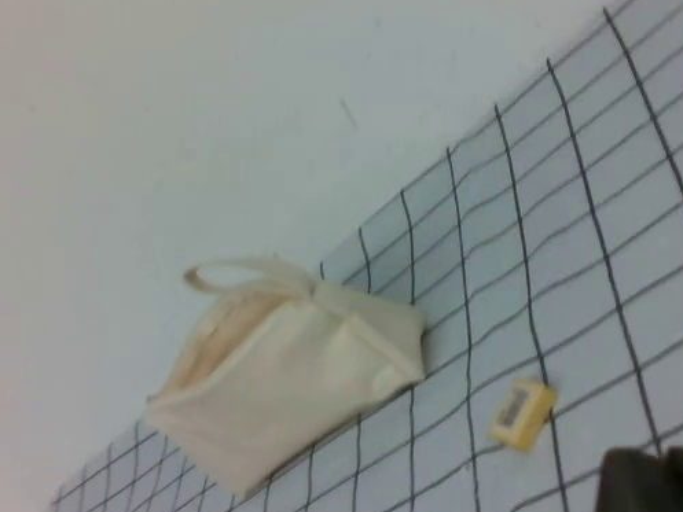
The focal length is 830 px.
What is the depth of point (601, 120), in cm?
52.4
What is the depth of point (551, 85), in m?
0.595
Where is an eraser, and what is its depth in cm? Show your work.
Pixel: (521, 415)
Edges: (505, 447), (541, 382)
Apparent size = √((541 - 505)² + (447 - 382)²) = 74 px
Real size ≈ 3.7 cm
Depth = focal length × real size / apparent size = 830 × 3.7 / 74 = 41.5 cm
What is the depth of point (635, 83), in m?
0.517
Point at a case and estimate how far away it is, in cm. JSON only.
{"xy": [287, 386], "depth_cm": 51.9}
